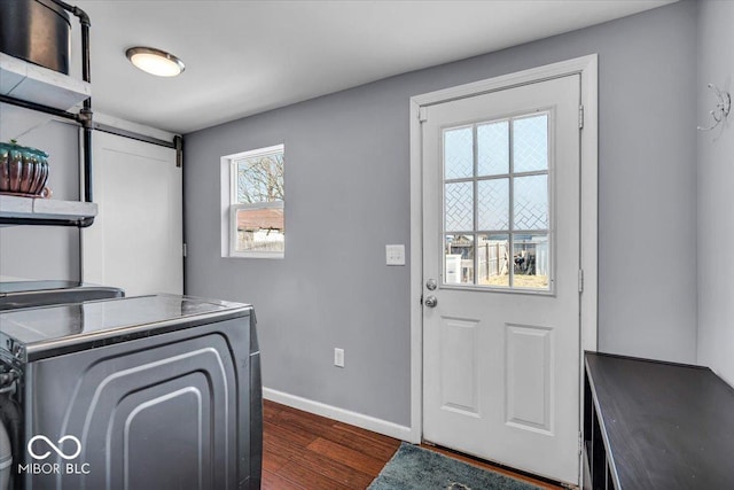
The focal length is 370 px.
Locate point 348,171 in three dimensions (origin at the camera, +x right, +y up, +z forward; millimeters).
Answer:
(-126, 488, 2459)

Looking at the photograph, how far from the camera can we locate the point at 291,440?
2271 millimetres

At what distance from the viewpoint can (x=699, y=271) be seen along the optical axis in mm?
1538

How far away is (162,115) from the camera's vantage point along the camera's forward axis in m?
2.93

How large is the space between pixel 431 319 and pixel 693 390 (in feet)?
3.82

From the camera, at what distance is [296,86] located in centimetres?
242

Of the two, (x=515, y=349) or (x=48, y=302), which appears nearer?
(x=48, y=302)

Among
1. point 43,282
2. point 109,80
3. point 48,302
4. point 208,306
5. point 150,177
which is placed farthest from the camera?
point 150,177

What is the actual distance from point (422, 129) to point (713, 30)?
1.26 metres

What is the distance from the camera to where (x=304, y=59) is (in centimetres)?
207

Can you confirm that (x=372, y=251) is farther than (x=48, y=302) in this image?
Yes

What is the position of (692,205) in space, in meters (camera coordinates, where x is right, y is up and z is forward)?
(1.38, 0.17, 1.57)

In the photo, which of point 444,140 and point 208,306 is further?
point 444,140

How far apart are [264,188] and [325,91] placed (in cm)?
99

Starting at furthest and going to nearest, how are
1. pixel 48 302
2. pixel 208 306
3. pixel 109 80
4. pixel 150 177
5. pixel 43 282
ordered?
pixel 150 177
pixel 109 80
pixel 43 282
pixel 48 302
pixel 208 306

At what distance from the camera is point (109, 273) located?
2945 mm

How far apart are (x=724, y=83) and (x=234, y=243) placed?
3.12m

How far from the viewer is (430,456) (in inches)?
81.4

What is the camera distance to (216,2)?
1599 mm

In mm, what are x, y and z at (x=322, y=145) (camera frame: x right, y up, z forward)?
(-307, 694, 2570)

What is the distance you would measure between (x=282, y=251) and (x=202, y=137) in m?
1.37

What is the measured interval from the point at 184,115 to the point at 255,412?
2.67 metres

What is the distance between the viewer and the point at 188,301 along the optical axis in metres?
1.11
